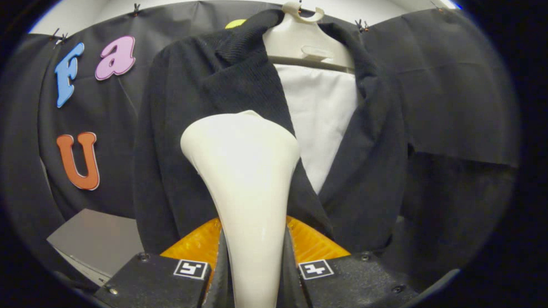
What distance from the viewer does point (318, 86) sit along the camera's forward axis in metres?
0.190

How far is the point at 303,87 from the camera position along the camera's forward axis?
0.184 m

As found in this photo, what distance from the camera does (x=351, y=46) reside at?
7.87 inches

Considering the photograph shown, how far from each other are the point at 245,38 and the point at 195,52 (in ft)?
0.192

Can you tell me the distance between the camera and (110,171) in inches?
18.07

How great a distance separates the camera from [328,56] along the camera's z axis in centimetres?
19.4

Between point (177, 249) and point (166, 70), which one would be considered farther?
point (166, 70)

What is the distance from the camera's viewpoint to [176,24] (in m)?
0.427

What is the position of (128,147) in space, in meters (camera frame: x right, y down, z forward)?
(-0.507, -0.019, 0.473)

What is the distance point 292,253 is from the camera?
8.8cm

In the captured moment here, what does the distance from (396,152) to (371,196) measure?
0.266ft

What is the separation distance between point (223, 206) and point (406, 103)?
1.059 ft

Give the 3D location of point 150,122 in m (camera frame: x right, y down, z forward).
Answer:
(-0.124, -0.035, 0.147)

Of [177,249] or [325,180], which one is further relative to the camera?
[325,180]

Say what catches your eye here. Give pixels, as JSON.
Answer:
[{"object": "dark jacket", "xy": [172, 102]}, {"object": "cream-white garment steamer", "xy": [243, 181]}, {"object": "pale hanger", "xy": [300, 37]}]

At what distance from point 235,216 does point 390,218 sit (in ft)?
0.807

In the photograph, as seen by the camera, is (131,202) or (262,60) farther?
(131,202)

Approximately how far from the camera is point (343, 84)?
0.641 feet
